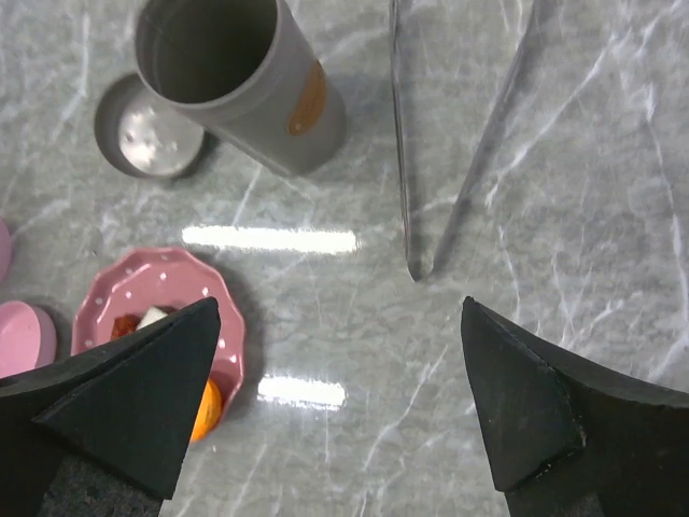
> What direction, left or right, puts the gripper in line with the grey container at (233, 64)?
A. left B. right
A. left
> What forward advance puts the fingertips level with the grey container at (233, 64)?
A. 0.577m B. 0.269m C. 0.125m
B. 0.269m
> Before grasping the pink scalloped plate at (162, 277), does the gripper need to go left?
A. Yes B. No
A. Yes
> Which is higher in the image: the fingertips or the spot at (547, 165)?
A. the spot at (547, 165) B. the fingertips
A. the spot at (547, 165)
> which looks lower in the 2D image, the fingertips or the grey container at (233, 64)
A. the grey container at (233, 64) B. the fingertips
B. the fingertips
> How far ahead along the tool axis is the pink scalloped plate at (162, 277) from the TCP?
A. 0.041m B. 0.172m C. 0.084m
B. 0.172m
